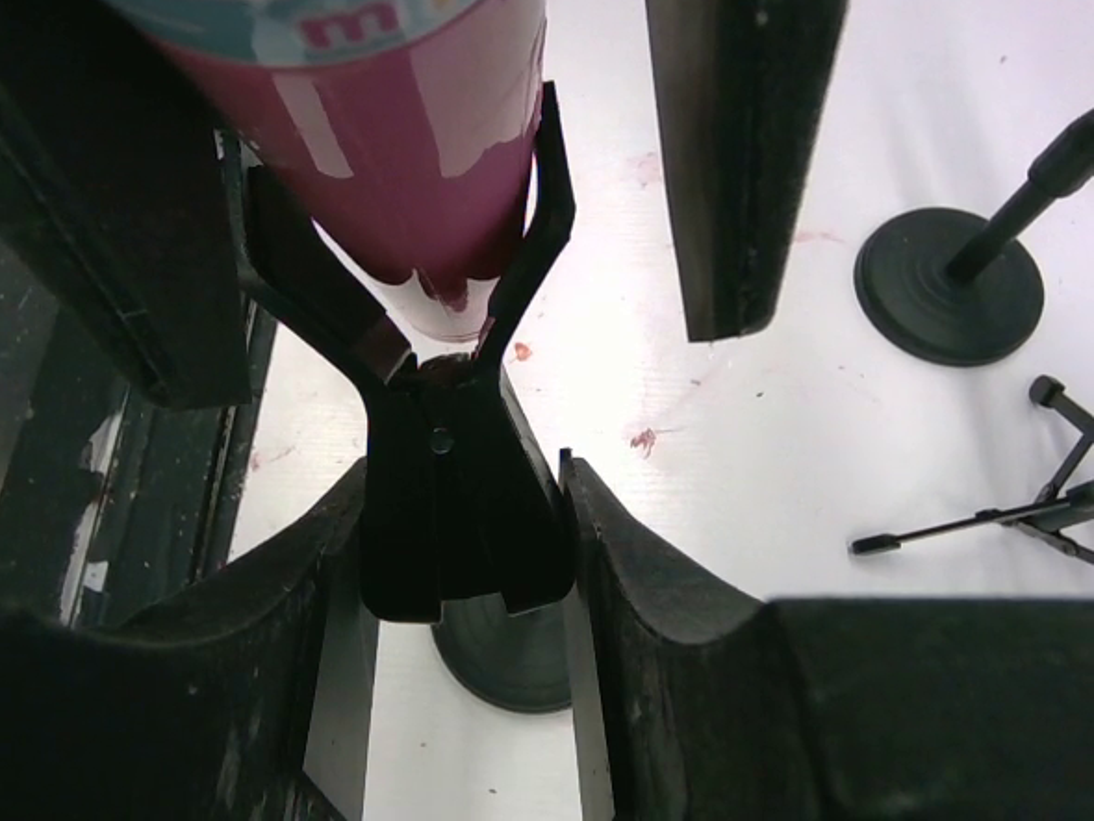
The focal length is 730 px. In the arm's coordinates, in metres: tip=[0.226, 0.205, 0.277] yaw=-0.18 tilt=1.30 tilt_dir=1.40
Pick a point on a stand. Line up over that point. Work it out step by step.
Stand: pixel (948, 282)
Spot straight below the gripper: (476, 476)
Gap right in the image ≈ 0.275 m
Gap up in the image ≈ 0.192 m
Image right, in the arm's axes = (cos(yaw), sin(yaw)) = (cos(-0.18), sin(-0.18)) = (0.984, -0.179)
Image up, in the arm's axes = (-sin(yaw), cos(yaw)) = (0.179, 0.984)
Move = gap right × image right + gap up × image up = 0.275 × (0.984, -0.179) + 0.192 × (0.179, 0.984) = (0.305, 0.140) m
New position = tip + move = (0.226, 0.205) + (0.305, 0.140) = (0.531, 0.345) m
Distance to move = √(0.305² + 0.140²) = 0.336 m
Lined up to begin with (within 0.02 m)? 0.336 ≥ 0.02, so no
